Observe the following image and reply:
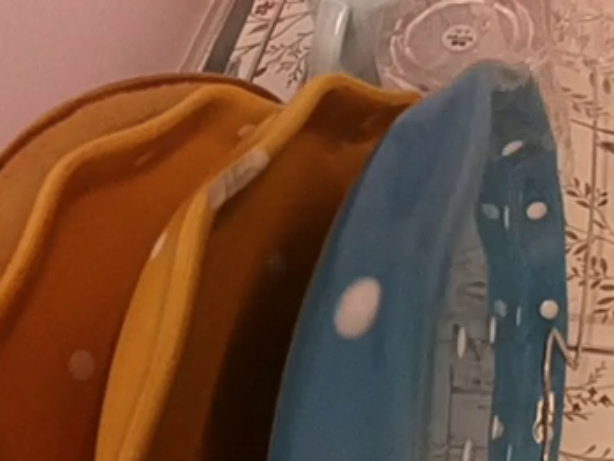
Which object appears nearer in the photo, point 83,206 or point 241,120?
point 83,206

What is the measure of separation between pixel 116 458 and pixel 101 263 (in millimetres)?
61

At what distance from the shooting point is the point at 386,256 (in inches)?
3.40

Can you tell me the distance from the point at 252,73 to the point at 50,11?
152 millimetres

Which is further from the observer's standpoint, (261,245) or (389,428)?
(261,245)

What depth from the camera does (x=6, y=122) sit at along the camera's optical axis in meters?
0.355

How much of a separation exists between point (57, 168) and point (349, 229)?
0.072m

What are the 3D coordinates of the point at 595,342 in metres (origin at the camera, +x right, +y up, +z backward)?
(0.131, -0.050, -0.247)

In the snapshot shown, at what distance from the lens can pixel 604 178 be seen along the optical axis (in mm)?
279

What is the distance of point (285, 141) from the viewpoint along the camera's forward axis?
12.0 cm

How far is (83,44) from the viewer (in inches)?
16.10

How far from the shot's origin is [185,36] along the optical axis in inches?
19.69

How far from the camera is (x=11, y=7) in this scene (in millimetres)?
348

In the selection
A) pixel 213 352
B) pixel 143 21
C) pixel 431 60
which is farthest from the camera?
pixel 143 21

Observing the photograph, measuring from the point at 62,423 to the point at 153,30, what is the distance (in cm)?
40.8

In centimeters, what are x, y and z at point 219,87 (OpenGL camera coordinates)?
(-2.5, 4.0, -16.3)

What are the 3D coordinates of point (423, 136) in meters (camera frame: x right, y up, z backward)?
(0.019, 0.016, -0.096)

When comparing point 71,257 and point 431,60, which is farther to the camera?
point 431,60

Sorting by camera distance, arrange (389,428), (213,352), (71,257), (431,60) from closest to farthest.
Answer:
(389,428), (213,352), (71,257), (431,60)

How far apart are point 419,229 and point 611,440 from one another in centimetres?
20.1

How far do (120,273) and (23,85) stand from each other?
0.938ft

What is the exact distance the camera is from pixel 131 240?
146mm

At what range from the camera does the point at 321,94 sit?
0.129 meters
